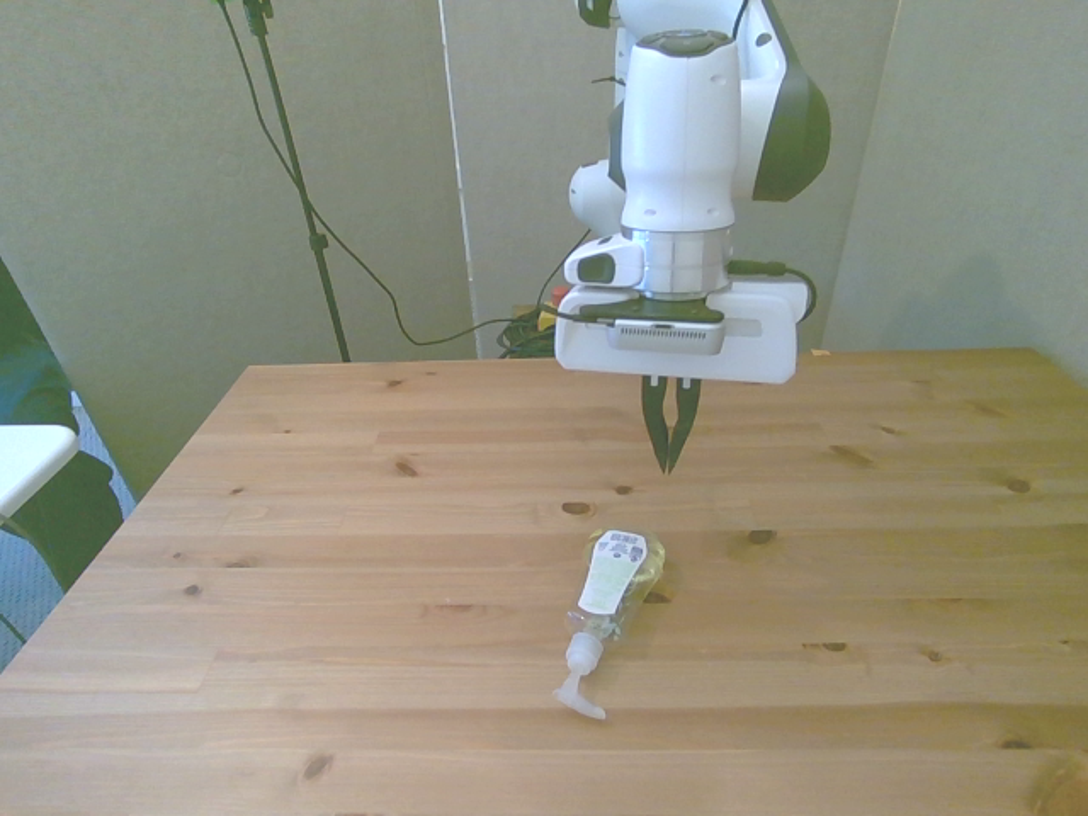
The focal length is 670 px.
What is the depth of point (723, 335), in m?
0.531
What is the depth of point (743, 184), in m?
0.553
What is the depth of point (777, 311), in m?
0.511
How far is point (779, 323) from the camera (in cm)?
51.5
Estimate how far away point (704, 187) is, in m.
0.475
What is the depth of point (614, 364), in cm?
56.7
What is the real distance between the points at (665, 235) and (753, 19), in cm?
27.2
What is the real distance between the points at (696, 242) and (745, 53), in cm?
24.7
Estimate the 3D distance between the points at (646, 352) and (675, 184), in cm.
13.9
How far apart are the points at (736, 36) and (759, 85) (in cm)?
12.2
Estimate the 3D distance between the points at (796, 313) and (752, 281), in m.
0.042
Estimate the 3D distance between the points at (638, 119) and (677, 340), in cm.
17.0
